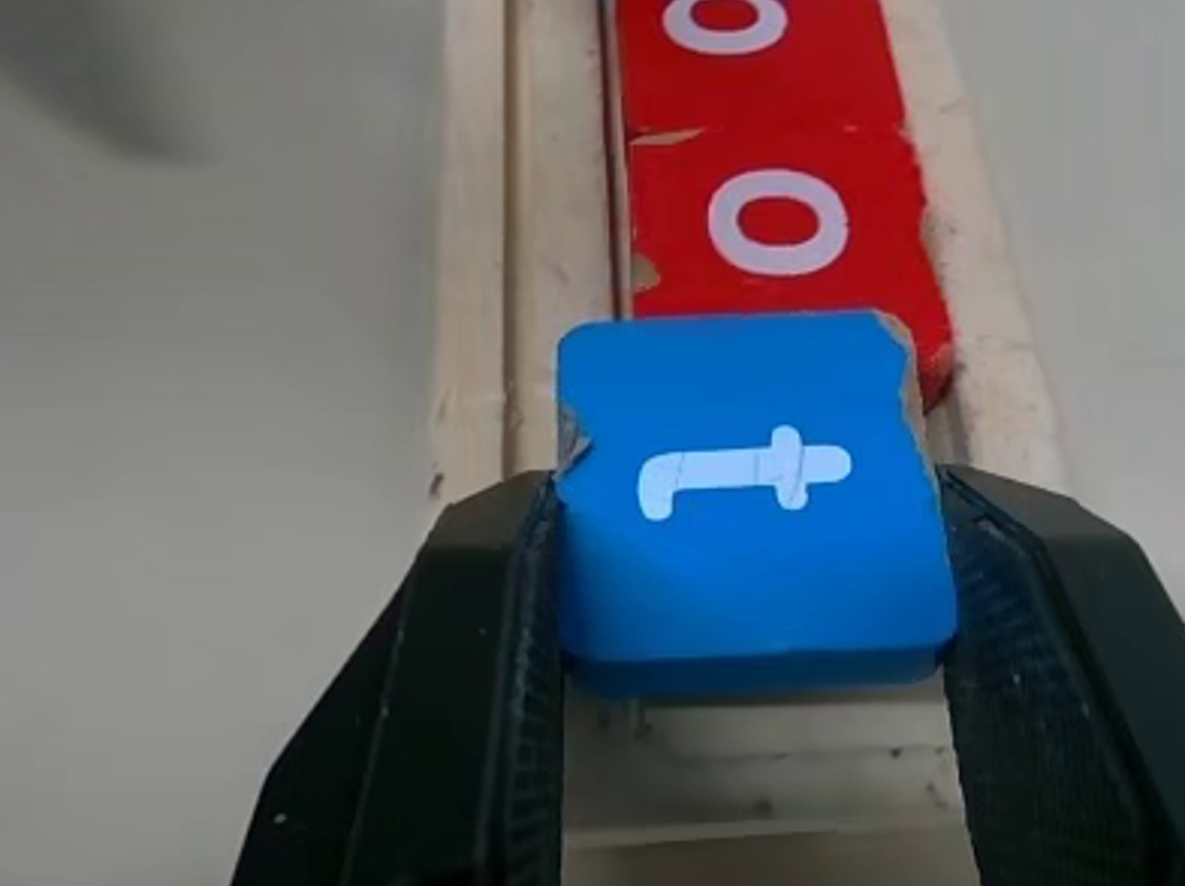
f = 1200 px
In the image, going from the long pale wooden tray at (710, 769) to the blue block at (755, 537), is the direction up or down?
up
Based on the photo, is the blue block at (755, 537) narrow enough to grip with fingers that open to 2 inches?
Yes
